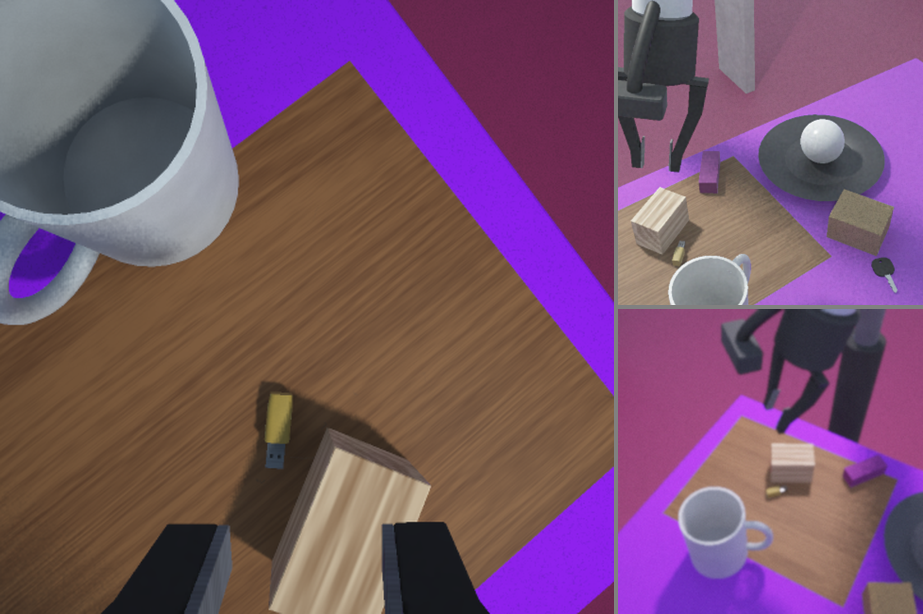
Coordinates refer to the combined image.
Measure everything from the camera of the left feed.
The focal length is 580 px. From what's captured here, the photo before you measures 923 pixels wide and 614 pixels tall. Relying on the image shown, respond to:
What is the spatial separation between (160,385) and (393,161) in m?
0.155

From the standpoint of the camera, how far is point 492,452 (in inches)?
11.02

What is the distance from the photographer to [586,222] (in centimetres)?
120.1

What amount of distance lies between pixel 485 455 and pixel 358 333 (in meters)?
0.087

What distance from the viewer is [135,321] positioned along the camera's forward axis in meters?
0.278

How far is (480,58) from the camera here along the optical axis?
3.967ft

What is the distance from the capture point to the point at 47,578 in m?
0.272

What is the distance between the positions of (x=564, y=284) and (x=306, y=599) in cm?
18.9

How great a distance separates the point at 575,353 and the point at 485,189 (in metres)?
0.093

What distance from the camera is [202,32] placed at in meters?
0.285

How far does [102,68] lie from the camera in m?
0.245

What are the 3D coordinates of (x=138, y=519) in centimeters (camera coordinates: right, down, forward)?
(-7.7, 9.8, 27.4)

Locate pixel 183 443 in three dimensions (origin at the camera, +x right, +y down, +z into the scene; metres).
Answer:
(-0.057, 0.064, 0.276)

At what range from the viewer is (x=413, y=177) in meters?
0.285
